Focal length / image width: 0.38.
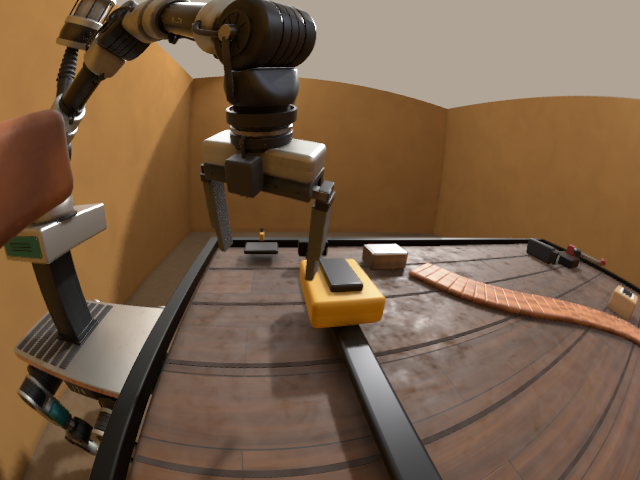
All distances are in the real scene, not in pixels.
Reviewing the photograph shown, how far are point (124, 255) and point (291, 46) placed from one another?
2176mm

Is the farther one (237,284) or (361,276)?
(237,284)

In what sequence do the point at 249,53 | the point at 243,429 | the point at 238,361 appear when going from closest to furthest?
the point at 249,53, the point at 243,429, the point at 238,361

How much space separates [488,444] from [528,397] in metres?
0.142

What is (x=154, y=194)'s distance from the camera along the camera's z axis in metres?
2.125

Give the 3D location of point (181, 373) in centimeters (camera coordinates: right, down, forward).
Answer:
(-22.4, 21.6, 30.4)

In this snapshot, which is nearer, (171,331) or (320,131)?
(171,331)

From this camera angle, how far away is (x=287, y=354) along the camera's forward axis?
387mm

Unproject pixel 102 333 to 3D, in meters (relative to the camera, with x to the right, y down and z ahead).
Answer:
(-0.633, 0.272, 0.461)

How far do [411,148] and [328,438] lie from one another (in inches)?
164.14

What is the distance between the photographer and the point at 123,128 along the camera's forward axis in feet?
4.466

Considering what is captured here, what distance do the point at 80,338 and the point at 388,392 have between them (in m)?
0.777

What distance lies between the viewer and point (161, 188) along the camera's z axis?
7.511 feet

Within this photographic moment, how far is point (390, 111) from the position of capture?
3.403 meters

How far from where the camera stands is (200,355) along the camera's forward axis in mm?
352

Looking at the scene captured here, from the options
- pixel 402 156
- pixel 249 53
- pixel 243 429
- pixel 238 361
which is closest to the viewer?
pixel 249 53

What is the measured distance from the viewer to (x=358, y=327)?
15.71 inches

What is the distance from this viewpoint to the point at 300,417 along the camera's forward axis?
26.7 cm

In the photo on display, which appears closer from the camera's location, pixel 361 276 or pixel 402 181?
pixel 361 276

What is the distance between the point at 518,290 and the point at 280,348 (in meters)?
0.782

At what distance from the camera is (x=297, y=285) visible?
0.626 meters

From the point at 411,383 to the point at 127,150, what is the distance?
2.354 meters

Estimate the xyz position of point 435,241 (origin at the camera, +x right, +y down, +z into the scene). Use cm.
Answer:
(53.2, 0.7, 102.5)
